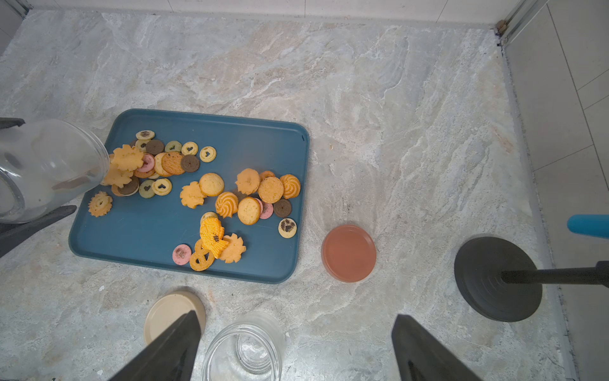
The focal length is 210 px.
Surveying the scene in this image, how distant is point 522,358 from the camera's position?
29.7 cm

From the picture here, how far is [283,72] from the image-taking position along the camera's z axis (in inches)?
17.80

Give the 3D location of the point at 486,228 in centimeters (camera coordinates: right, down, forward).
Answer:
(31.3, 4.0, 34.8)

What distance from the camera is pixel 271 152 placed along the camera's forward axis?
0.398m

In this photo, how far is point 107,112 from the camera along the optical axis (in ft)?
1.438

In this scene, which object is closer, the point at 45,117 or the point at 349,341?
the point at 349,341

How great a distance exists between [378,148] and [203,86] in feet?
1.234

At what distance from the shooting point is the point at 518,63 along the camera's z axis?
0.413 m

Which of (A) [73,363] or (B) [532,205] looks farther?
(B) [532,205]

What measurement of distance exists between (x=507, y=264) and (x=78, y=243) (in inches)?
26.89

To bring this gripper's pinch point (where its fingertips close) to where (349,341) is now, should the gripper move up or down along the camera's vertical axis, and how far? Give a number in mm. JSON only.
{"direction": "down", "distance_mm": 139}

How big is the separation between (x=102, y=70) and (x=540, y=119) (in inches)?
33.71

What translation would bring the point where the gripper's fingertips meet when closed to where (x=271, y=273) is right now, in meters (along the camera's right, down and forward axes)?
(-0.039, 0.054, 0.244)

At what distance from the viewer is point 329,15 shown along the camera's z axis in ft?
1.641

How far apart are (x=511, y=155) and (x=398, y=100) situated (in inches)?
8.52

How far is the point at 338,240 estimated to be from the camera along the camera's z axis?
1.092 ft

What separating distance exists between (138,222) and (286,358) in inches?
12.54

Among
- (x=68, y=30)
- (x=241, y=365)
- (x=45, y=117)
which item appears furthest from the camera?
(x=68, y=30)

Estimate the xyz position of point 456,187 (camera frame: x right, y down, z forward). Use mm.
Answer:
(281, -24, 369)

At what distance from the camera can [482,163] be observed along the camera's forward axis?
380mm

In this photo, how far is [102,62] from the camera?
47.5 centimetres

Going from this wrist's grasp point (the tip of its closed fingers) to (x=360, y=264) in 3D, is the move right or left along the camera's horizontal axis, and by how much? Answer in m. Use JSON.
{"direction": "right", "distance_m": 0.099}

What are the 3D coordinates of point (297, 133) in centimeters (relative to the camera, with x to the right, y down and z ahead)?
(0.6, -12.1, 40.8)

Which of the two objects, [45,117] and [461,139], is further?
[45,117]

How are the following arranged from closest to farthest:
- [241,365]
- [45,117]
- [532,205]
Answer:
[241,365], [532,205], [45,117]

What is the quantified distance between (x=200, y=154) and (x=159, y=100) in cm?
16.3

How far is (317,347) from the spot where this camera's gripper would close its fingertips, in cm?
26.3
